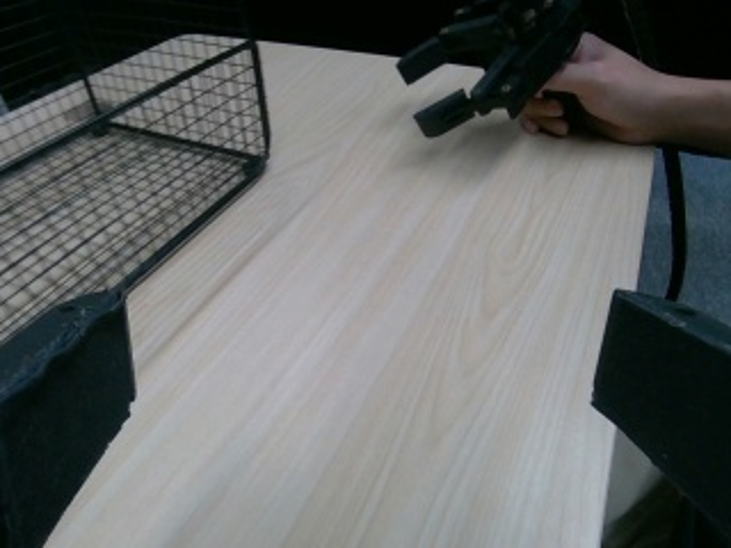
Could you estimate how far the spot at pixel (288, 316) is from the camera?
Looks like 280 mm.
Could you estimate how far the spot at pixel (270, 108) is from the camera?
Looks like 486 mm.
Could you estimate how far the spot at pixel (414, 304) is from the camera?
Looks like 285 mm.
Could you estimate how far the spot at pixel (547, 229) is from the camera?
Looks like 335 mm.
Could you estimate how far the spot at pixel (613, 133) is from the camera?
Looks like 411 mm.
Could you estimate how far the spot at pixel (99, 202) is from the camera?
Looks like 364 mm.
